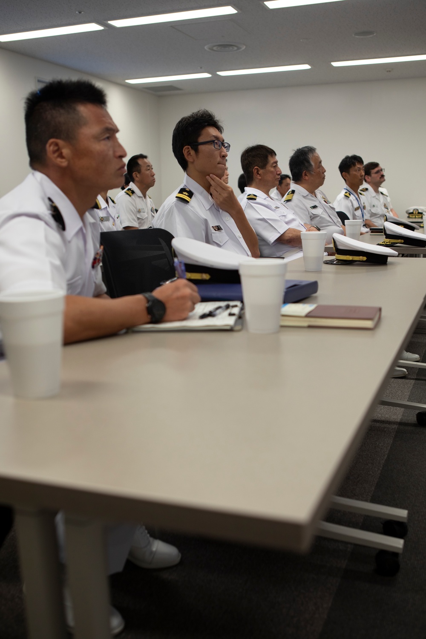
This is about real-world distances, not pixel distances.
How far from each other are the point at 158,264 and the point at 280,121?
877 cm

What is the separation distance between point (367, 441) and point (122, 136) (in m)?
8.39

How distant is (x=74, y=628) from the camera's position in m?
0.64

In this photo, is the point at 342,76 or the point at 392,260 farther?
the point at 342,76

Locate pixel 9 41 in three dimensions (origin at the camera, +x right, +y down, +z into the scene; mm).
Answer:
(-2491, -3391, 6605)

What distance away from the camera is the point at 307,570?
1.34 metres

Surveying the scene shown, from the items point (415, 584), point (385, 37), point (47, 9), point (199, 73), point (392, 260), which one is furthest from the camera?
point (199, 73)

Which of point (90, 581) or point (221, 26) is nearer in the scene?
point (90, 581)

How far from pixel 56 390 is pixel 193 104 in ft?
34.2

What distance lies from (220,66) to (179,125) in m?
6.12

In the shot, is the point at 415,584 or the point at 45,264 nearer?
the point at 45,264

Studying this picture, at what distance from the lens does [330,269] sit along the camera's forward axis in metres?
2.11

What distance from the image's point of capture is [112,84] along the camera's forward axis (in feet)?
29.5

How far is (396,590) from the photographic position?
1.27 meters

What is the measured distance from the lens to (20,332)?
73 cm

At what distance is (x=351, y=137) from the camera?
9469 mm

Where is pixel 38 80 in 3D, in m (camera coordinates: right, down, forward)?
(-2.44, -3.34, 7.57)

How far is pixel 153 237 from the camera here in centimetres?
182

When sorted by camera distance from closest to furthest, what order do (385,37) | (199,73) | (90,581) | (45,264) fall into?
(90,581), (45,264), (385,37), (199,73)

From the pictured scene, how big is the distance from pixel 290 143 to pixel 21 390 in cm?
979

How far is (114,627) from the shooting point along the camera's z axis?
3.72 feet

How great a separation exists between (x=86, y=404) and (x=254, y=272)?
1.48 feet

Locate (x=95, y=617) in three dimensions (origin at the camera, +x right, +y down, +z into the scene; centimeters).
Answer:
(-14, 35, 63)
